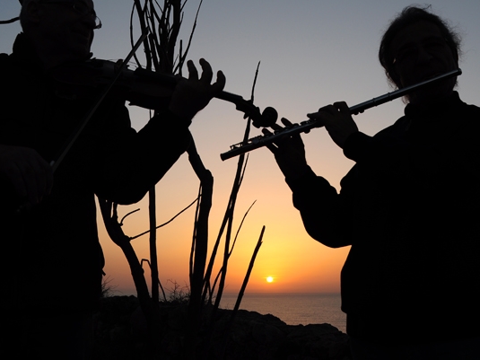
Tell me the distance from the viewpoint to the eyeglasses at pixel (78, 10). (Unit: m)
1.46 metres
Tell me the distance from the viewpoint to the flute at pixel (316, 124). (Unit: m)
1.70 metres
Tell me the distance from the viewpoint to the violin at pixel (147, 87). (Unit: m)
1.63 metres
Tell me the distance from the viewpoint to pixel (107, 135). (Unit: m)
1.36 metres
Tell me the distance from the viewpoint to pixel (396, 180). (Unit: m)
1.41 metres
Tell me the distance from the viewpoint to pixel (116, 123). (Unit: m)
1.39 metres
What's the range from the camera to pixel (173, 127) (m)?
1.32 metres
